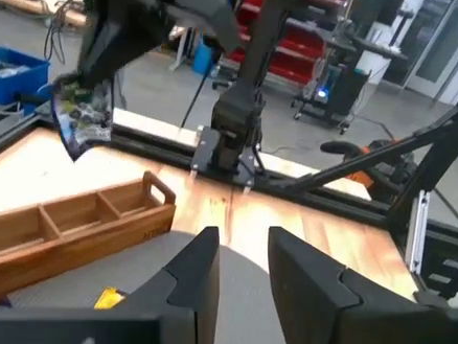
<question>Gripper-to-wooden tray near x=36, y=258 alignment offset, please. Use metres.</question>
<answer>left 0.199 m, down 0.140 m</answer>
<question>How far must the end effector move forward until its tips are level with the wooden tray near x=36, y=258? Use metres.</question>
<answer>0.211 m</answer>
